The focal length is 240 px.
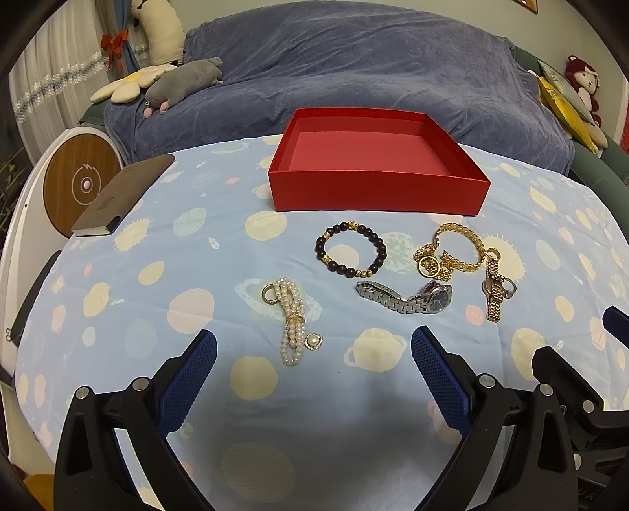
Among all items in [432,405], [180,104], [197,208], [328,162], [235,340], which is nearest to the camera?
[432,405]

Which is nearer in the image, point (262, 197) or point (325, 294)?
point (325, 294)

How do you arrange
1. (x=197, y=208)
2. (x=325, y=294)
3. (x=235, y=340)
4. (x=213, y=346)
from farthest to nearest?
(x=197, y=208), (x=325, y=294), (x=235, y=340), (x=213, y=346)

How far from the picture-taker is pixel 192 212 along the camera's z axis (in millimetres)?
274

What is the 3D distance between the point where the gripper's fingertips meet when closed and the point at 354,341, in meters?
0.049

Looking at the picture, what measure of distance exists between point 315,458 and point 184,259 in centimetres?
21.5

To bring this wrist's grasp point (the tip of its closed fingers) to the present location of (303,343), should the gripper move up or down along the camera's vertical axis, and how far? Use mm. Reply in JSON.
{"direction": "down", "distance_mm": 21}

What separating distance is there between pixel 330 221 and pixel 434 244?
108mm

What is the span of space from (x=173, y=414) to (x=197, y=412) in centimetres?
9.6

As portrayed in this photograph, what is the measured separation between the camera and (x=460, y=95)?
0.690 meters

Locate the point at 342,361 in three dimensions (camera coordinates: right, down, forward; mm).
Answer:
(18, 67, 157)

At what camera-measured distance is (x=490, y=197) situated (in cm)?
26.4

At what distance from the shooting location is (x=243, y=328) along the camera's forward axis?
17.6cm

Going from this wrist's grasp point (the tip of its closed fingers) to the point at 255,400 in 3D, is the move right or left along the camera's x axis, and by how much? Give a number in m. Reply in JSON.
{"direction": "left", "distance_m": 0.040}

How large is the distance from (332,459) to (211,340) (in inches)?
4.08

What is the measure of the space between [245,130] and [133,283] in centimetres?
75.2

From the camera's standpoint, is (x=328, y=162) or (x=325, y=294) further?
(x=328, y=162)

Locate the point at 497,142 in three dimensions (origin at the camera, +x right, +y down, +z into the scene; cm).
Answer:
(69.9, -46.9, 65.8)

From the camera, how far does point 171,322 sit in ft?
0.592

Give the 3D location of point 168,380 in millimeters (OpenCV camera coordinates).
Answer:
(-51, 40, 66)

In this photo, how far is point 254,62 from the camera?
2.995 ft

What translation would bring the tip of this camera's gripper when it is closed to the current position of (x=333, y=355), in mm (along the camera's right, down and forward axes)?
(12, 28, 30)

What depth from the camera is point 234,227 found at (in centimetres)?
25.0

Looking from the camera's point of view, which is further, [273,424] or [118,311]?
[118,311]

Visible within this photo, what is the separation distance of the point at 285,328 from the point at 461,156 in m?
0.300

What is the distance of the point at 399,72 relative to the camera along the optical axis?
80.7 cm

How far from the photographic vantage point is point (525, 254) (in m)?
0.203
